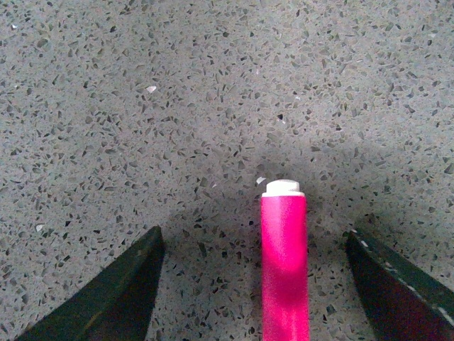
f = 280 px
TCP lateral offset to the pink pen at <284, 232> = 1.1 cm to the right
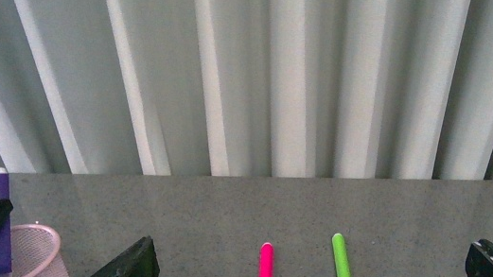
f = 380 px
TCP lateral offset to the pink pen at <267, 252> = 1.8 cm to the left
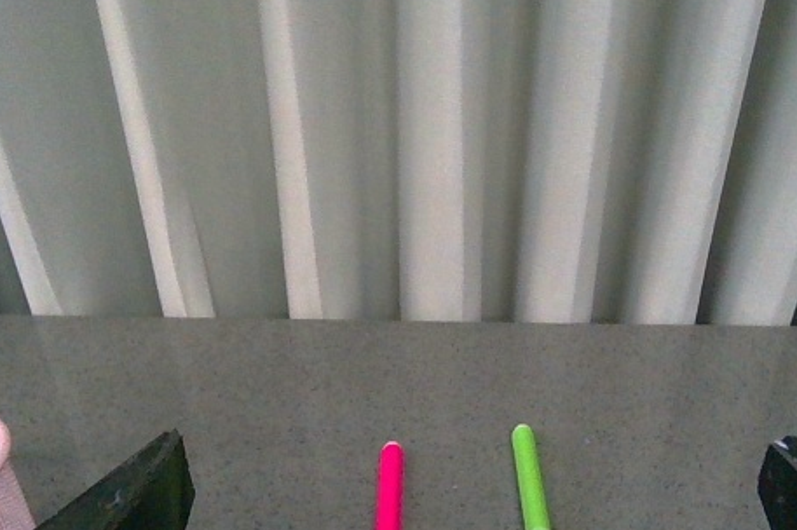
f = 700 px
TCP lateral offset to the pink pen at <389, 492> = 2.0 cm to the left
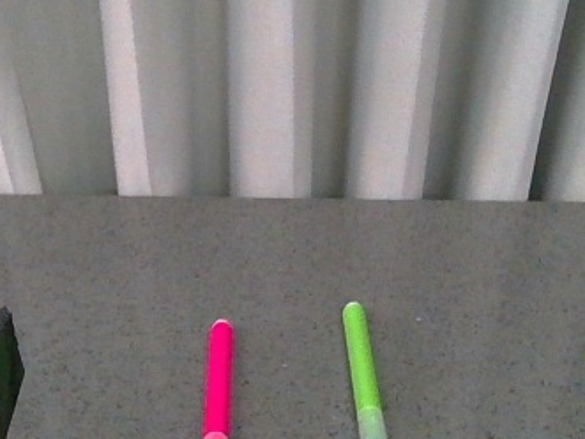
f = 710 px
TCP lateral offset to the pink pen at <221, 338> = 2.1 cm to the left
